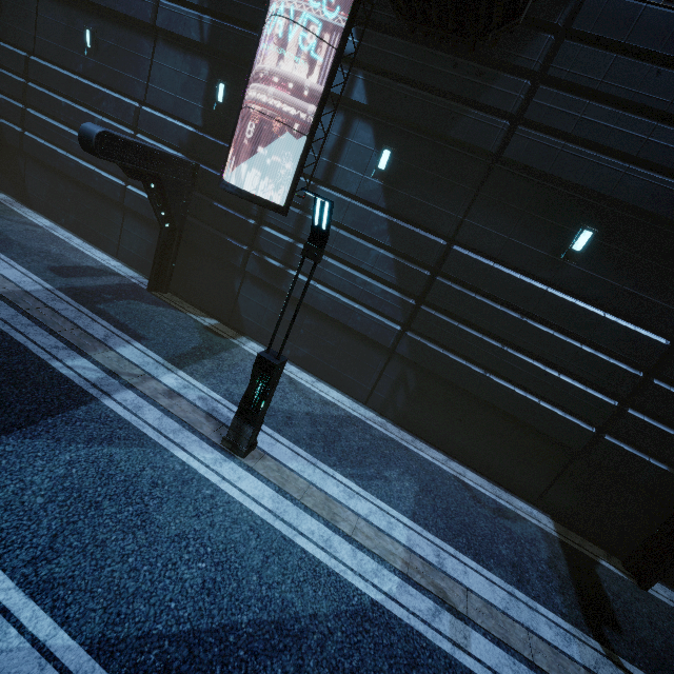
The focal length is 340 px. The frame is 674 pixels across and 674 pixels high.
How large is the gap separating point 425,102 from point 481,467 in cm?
1078

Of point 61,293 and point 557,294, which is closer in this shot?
point 557,294

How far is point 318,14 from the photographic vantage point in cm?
947

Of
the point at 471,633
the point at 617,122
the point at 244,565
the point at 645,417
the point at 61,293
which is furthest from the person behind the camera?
the point at 61,293

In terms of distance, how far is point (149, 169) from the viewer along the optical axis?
33.4 feet

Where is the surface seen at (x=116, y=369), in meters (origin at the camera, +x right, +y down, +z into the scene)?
(-5.45, 0.79, 8.32)

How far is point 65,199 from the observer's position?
572 inches

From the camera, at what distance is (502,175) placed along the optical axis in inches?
351

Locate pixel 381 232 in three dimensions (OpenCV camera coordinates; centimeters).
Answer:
(134, -313, 1008)

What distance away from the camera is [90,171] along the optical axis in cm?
1345

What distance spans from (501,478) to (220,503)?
8631mm

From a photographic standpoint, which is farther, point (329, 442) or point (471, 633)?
point (329, 442)

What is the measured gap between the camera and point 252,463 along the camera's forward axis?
741cm

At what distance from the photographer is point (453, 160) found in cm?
924

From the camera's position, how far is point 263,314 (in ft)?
40.4

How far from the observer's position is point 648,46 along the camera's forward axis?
734 centimetres

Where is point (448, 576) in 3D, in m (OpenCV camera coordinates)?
(2.28, 4.92, 6.93)

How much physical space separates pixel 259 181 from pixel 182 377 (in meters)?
6.71

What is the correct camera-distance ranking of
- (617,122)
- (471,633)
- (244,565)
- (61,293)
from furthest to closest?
(61,293), (617,122), (471,633), (244,565)

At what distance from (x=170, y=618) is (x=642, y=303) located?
1164cm

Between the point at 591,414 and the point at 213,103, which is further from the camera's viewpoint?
the point at 213,103

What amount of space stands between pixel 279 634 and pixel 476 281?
8.84 m

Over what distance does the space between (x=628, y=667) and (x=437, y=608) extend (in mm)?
4277
